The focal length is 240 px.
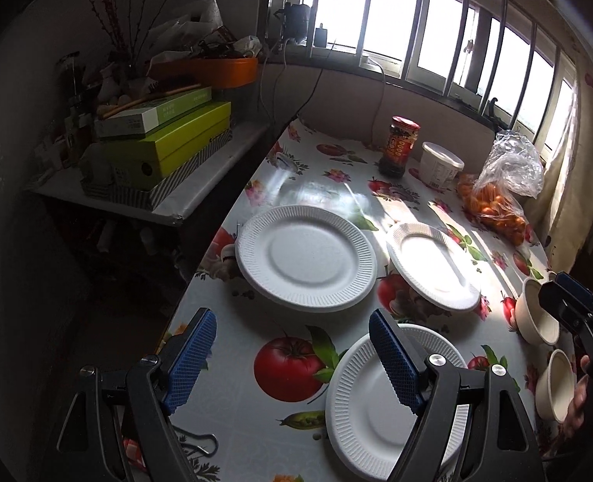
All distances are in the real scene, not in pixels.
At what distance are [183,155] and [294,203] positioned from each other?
0.224m

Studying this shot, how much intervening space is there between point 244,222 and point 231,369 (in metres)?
0.200

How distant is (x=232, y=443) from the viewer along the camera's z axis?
0.144m

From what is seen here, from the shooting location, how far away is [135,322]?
2.521 feet

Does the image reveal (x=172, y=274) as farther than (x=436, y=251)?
Yes

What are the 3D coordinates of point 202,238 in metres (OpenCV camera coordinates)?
(-0.187, -0.005, 0.450)

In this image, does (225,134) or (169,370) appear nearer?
(169,370)

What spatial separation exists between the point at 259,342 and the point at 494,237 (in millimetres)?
549

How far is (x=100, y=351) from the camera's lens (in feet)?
2.088

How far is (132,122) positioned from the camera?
0.288 meters

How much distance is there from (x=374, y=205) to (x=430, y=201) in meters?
0.165

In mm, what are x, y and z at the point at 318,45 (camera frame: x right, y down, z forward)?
(68, -572, 518)

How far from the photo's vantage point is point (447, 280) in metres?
0.302

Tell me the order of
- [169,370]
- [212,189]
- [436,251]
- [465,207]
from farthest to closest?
[465,207] → [212,189] → [436,251] → [169,370]

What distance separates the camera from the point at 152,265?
1.928ft

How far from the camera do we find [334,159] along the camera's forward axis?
526 mm

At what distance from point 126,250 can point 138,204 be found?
0.380 meters

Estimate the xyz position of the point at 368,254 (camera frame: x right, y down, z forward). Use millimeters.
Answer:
(96, 18, 306)

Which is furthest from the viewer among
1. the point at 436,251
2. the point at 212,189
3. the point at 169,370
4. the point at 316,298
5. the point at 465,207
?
the point at 465,207

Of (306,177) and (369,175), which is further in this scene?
(369,175)

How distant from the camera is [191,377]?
77mm

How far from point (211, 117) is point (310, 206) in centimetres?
29.8

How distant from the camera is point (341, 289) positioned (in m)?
0.265
